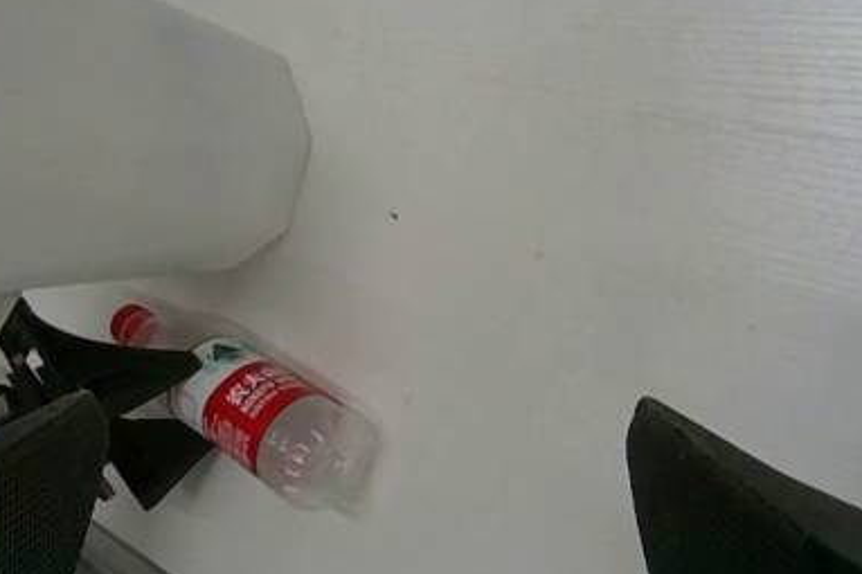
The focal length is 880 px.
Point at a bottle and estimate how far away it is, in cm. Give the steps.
Location: (302, 442)
Opposite edges: (214, 442), (267, 359)
Span in pixels = sqrt((267 - 214)**2 + (442 - 359)**2) = 98 px
True span ~ 6.1 cm
Distance from the camera = focal length * true span / span in pixels = 880 * 6.1 / 98 = 54.8 cm
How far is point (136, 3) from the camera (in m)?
0.49
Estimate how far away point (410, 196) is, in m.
0.52
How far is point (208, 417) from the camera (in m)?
0.54
